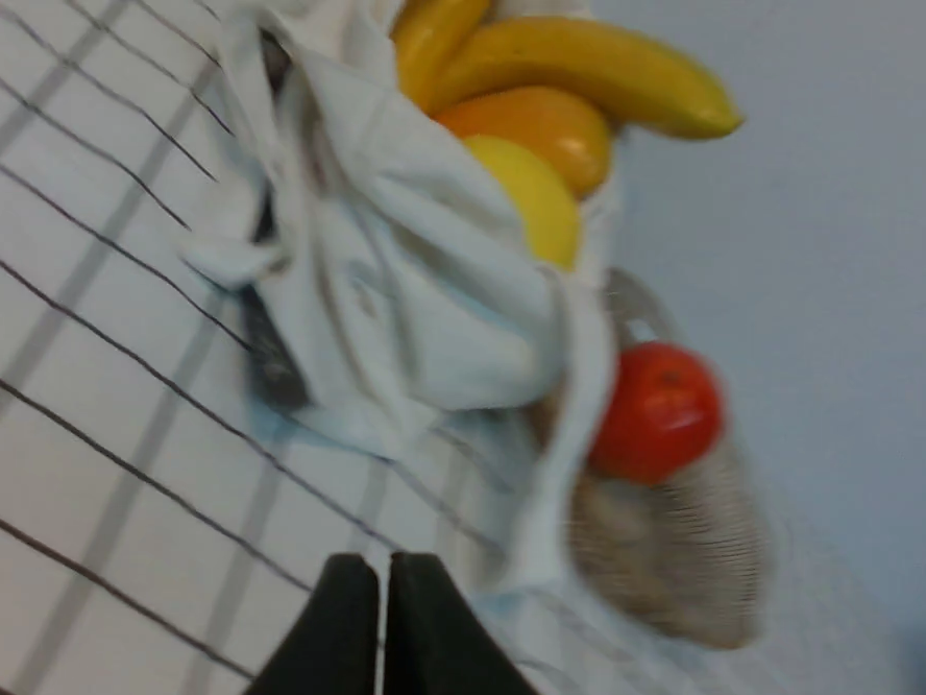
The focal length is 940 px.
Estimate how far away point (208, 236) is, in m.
0.345
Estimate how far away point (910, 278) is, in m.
0.627
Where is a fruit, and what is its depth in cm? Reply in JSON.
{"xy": [541, 198], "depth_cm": 39.7}
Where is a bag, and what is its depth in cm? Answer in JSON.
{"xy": [405, 281], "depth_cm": 37.5}
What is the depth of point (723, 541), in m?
0.582
